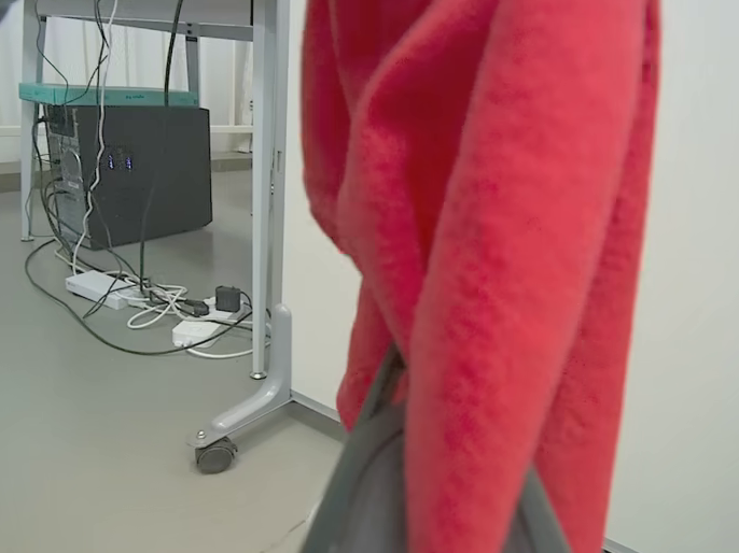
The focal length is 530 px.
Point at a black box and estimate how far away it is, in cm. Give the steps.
Pixel: (154, 135)
Endpoints: (127, 105), (131, 242)
Apparent size = sqrt((131 - 127)^2 + (242 - 105)^2) = 137 px
Physical size: about 45.4 cm
Depth = focal length * physical size / apparent size = 530 * 45.4 / 137 = 175.6 cm
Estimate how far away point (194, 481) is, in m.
0.85
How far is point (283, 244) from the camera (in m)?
0.90
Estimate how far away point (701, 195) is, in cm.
56.7
